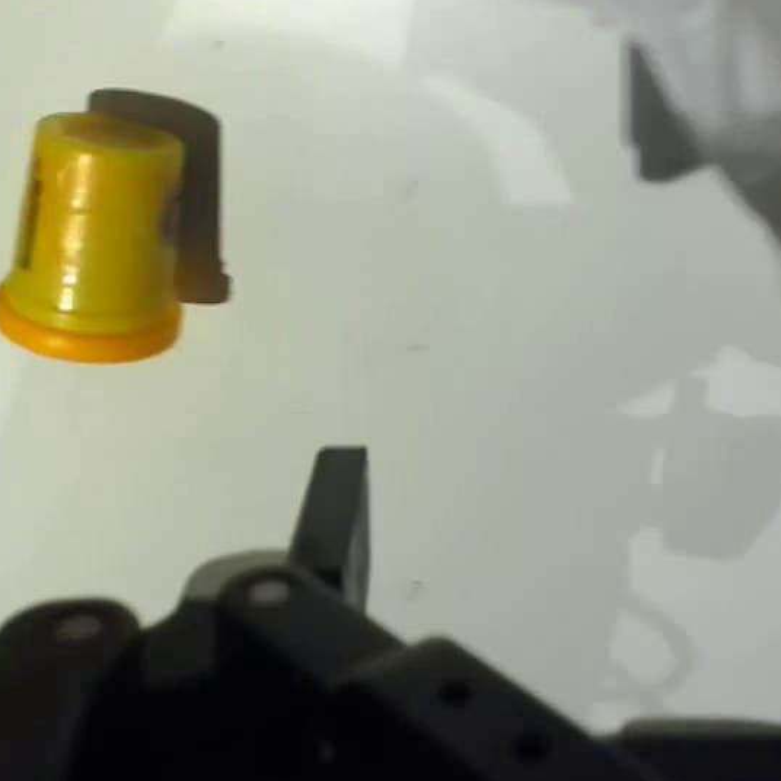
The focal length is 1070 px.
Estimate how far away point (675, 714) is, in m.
0.39
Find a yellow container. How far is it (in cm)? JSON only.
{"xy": [86, 308], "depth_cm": 27.1}
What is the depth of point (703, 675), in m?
0.38
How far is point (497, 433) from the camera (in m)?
0.33
